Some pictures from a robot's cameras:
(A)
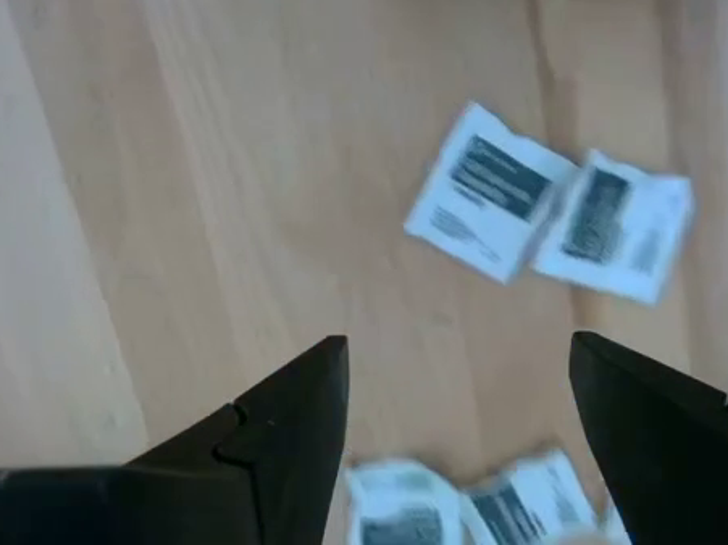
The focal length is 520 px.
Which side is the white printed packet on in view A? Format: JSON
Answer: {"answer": "right"}
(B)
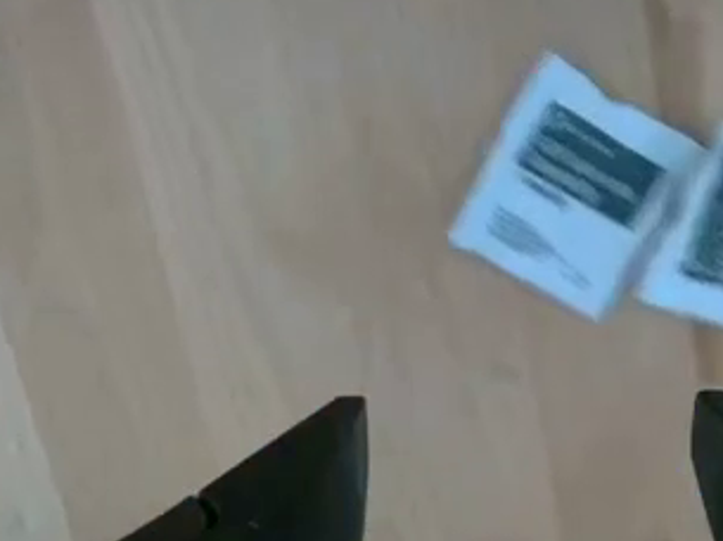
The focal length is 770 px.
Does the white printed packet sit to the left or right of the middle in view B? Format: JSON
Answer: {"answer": "right"}
